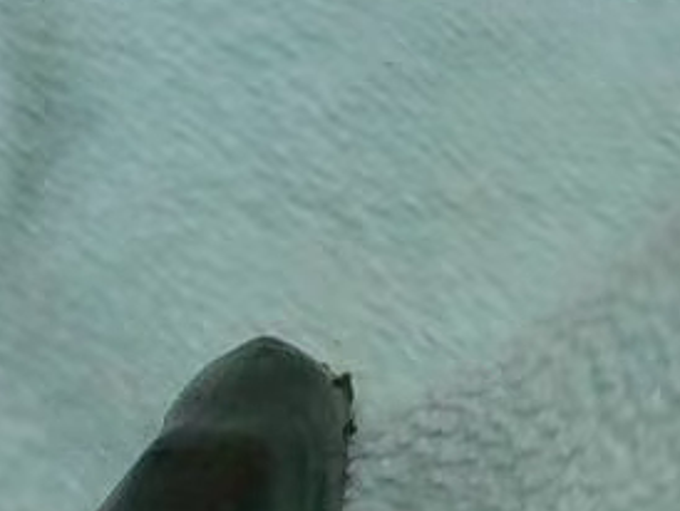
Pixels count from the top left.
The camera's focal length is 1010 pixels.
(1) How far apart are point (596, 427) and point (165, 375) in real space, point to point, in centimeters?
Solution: My estimate is 4.3 centimeters.
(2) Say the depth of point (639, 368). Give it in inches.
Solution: 3.4 inches from the camera.
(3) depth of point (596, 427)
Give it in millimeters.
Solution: I'd estimate 84 millimeters.
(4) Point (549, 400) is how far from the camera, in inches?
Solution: The depth is 3.5 inches.
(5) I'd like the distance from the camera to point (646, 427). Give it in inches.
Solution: 3.2 inches.
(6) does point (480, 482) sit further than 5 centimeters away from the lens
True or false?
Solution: True
